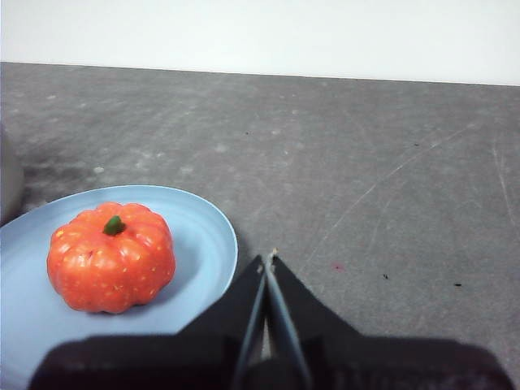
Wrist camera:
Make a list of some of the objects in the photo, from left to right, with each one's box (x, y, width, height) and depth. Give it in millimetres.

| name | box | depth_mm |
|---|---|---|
| light blue plate | [0, 185, 237, 205] | 253 |
| orange toy pumpkin | [47, 202, 129, 111] | 228 |

